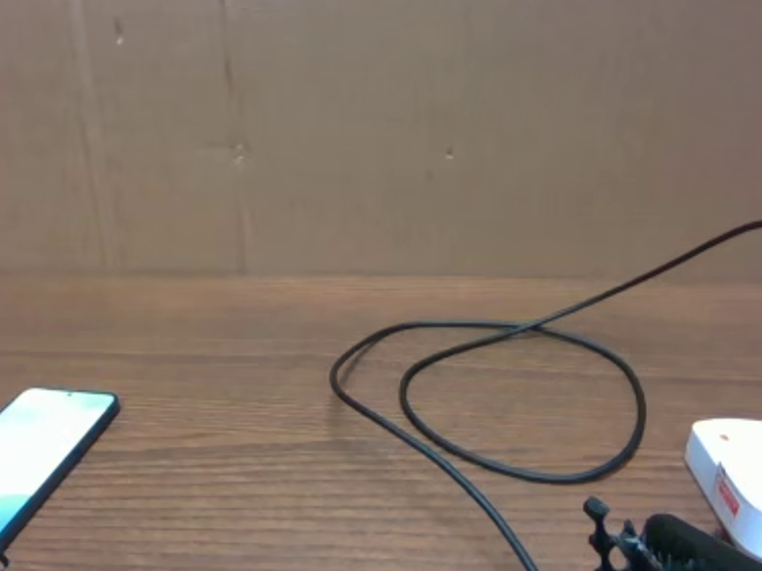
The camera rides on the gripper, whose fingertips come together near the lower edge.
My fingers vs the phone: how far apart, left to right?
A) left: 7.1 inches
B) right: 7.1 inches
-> A
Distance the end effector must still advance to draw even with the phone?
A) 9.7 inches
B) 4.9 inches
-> A
